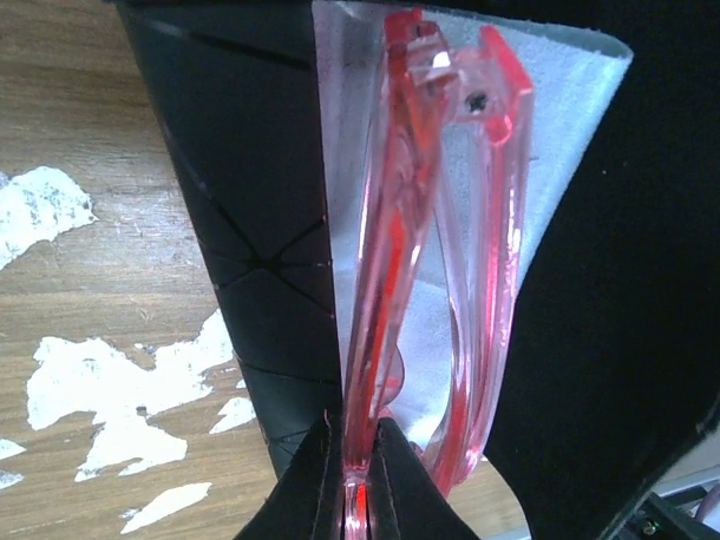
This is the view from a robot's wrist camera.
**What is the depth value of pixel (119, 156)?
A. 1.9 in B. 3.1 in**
B

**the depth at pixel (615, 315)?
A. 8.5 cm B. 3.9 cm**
A

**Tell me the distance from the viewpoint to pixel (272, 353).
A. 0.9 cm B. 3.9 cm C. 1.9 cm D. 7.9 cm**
D

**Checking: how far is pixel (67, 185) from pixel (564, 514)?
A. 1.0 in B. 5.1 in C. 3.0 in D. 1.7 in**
B

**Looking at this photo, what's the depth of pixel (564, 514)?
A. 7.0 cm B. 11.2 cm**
B

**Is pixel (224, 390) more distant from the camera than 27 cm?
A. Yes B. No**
B

